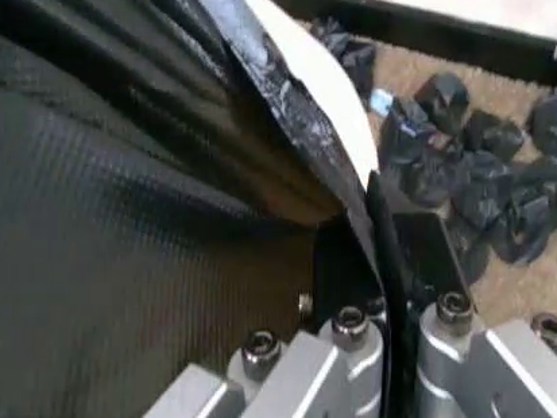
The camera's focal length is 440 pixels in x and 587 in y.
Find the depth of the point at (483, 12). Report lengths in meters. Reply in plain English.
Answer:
The range from the camera to the point at (483, 12) is 0.467 meters.
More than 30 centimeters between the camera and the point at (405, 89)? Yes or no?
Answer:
yes
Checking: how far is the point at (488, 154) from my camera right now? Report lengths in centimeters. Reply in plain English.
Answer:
Measured from the camera, the point at (488, 154) is 47.3 centimeters away.
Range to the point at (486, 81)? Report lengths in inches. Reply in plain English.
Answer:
The point at (486, 81) appears at a camera distance of 20.1 inches.
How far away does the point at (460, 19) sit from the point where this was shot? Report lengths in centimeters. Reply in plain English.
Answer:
From the lens, the point at (460, 19) is about 49.2 centimeters away.
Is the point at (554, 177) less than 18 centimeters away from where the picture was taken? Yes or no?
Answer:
no
